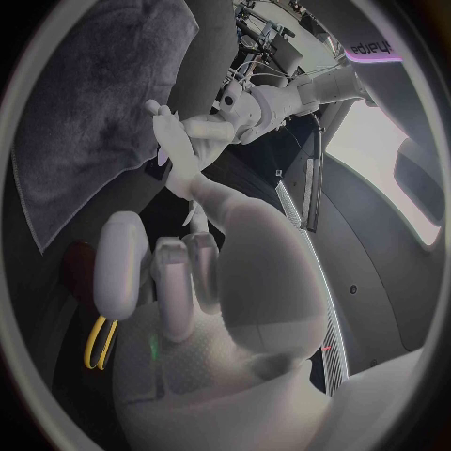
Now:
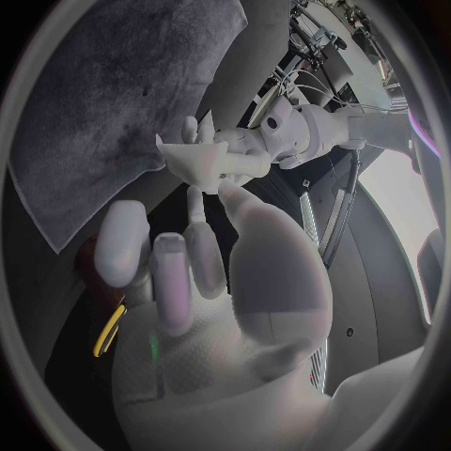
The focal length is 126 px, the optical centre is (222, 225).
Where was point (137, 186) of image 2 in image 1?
[117, 186]
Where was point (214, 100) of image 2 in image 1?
[179, 102]
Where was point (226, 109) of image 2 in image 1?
[191, 111]
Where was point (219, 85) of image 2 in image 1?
[181, 87]
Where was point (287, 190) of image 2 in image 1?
[262, 184]
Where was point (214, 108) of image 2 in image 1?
[180, 110]
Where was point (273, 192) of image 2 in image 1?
[249, 189]
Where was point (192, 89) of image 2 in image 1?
[159, 90]
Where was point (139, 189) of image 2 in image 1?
[119, 190]
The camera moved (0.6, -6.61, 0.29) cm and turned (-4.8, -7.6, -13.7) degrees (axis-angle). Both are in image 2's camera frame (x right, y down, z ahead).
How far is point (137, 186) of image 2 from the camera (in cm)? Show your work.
Same point in image 1: (117, 186)
Lens distortion: too large to triangulate
Depth ≈ 22.2 cm
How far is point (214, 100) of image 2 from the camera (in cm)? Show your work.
Same point in image 1: (179, 102)
Lens distortion: too large to triangulate
Depth ≈ 26.2 cm
